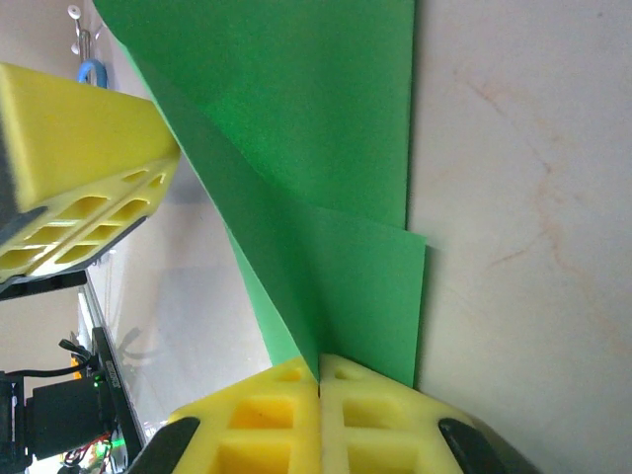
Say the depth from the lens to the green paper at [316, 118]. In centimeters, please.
8.5 cm
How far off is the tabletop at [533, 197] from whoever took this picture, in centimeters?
6.1 cm
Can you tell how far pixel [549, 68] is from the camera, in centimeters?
5.8 cm
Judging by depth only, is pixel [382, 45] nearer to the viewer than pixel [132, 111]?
yes
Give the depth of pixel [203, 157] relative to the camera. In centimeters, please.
8.6 cm
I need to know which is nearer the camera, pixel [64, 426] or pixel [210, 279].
pixel [210, 279]
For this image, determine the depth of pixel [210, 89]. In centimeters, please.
8.9 cm
